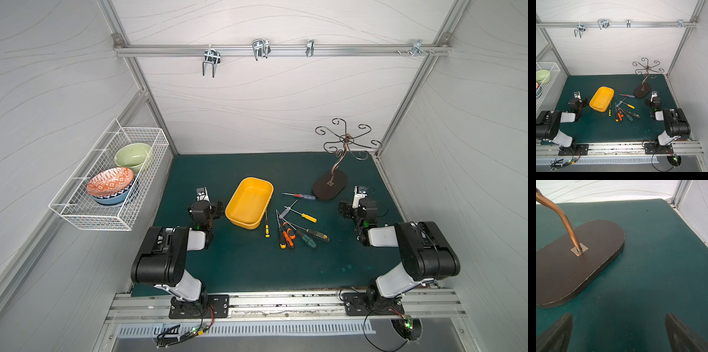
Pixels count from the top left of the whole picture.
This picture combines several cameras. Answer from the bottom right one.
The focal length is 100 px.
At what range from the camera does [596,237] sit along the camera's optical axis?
0.216m

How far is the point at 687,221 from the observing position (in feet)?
1.159

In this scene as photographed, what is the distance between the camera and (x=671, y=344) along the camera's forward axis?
8.9cm

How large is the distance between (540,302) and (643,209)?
0.401 metres

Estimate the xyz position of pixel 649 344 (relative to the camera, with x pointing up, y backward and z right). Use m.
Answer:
(-0.098, -0.134, 0.036)

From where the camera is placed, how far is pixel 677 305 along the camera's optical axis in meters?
0.170

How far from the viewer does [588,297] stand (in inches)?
6.29

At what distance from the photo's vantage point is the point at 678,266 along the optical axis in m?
0.219

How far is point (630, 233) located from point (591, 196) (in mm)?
233

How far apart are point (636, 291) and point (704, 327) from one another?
109 millimetres

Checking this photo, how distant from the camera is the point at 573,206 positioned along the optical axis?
1.147 ft

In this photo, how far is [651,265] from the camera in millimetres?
212

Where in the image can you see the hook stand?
[565,266]

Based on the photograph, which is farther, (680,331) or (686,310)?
(686,310)

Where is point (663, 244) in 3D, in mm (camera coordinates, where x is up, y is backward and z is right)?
(52, -257, 106)

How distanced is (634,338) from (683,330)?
3.27 inches

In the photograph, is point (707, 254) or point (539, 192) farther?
point (707, 254)

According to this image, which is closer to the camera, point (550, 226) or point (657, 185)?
point (550, 226)
